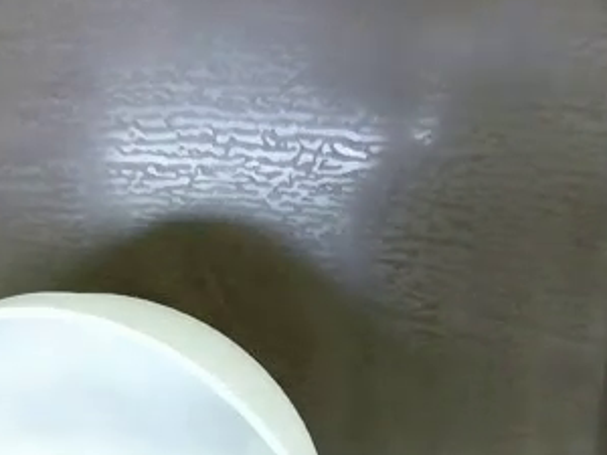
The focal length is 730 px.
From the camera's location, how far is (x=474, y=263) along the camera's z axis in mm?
184

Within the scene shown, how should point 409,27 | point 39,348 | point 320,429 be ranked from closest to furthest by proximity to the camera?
1. point 39,348
2. point 409,27
3. point 320,429

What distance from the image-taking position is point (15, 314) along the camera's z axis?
0.435 feet

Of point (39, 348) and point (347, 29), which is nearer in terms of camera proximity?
point (39, 348)

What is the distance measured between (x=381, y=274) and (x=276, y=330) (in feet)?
0.106

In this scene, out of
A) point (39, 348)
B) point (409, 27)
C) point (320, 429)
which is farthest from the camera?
point (320, 429)

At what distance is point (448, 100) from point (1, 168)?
12.0 centimetres

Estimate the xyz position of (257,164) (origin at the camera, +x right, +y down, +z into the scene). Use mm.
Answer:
(-11, -16, 183)

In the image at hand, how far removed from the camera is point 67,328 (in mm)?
149

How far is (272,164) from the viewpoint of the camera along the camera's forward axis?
18.2cm

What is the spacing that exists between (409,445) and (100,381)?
0.092 meters

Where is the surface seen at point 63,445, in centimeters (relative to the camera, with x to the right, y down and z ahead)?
(-5.7, 5.0, 16.0)

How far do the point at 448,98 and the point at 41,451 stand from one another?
0.129 m

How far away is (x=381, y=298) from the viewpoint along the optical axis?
190mm

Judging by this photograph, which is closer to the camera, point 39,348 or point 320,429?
point 39,348

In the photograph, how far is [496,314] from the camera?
18.7 centimetres

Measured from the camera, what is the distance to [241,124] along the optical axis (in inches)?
7.11

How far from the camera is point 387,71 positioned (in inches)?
6.86

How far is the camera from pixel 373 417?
198mm

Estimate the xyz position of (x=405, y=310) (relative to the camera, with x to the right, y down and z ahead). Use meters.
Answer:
(0.027, 0.021, 0.190)

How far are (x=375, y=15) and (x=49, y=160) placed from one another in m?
0.092

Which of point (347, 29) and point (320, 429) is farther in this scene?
point (320, 429)

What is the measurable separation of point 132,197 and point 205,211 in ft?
0.066
